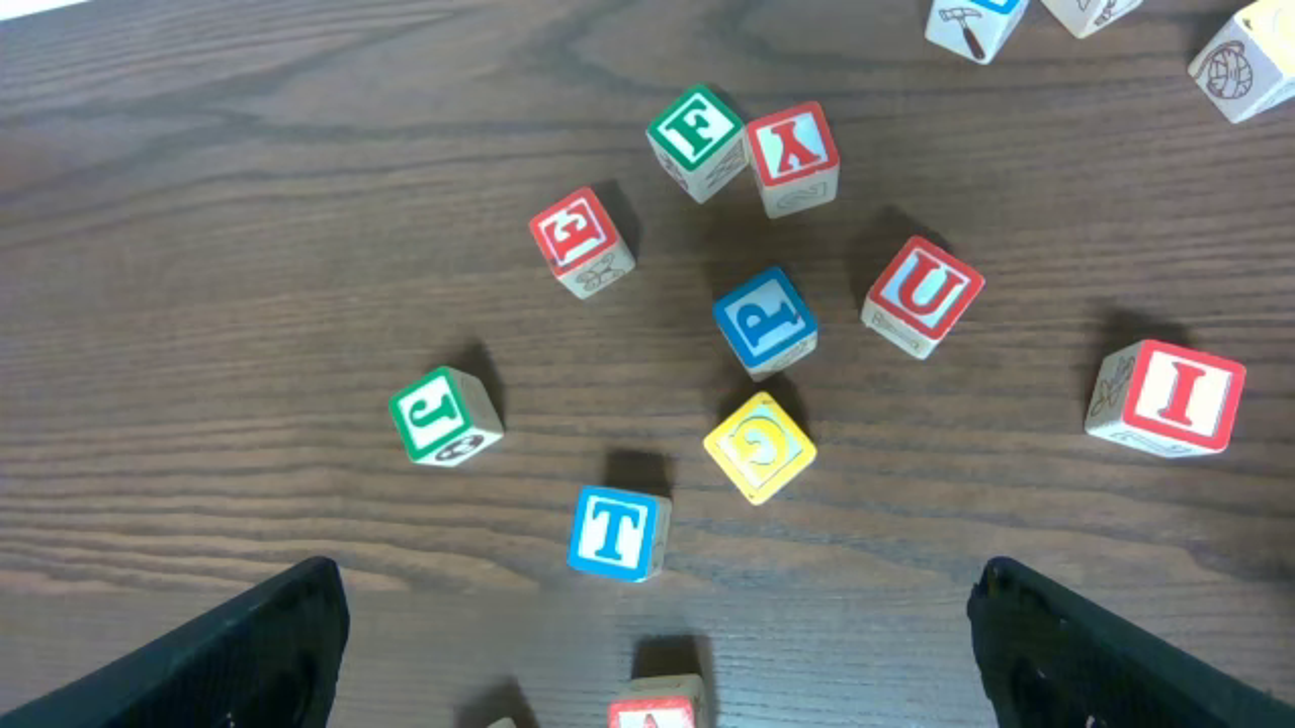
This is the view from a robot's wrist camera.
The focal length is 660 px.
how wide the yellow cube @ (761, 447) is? 29 millimetres.
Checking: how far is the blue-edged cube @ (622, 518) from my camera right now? 239 millimetres.
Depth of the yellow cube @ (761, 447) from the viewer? 234 millimetres.
